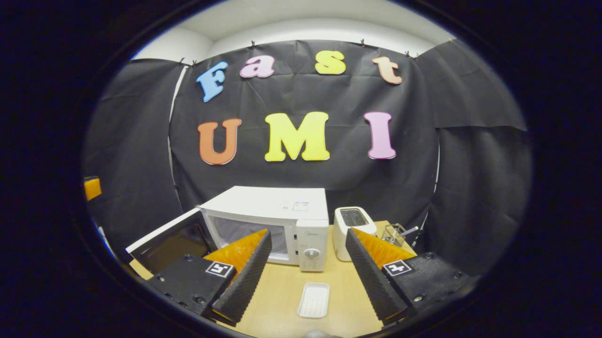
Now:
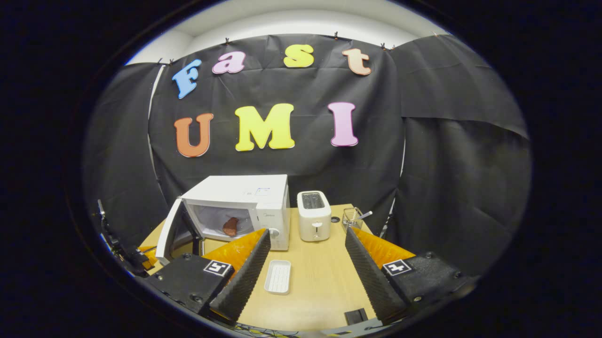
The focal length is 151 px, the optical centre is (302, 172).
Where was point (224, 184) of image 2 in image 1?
[250, 195]
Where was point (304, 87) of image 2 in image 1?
[338, 95]
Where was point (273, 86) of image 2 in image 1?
[305, 93]
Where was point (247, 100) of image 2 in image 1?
[278, 106]
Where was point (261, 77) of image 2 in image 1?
[292, 83]
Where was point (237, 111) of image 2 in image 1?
[267, 118]
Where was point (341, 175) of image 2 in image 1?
[378, 190]
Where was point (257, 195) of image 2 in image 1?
[295, 210]
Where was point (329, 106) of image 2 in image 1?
[365, 116]
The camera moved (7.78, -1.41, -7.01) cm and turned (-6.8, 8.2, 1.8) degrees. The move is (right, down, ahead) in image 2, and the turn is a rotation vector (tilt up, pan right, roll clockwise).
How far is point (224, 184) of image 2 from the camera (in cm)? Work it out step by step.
Same point in image 1: (250, 195)
Lens distortion: too large to triangulate
Depth by eye ≈ 60.0 cm
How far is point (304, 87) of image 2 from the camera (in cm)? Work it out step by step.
Same point in image 1: (338, 95)
Lens distortion: too large to triangulate
Depth by eye ≈ 78.2 cm
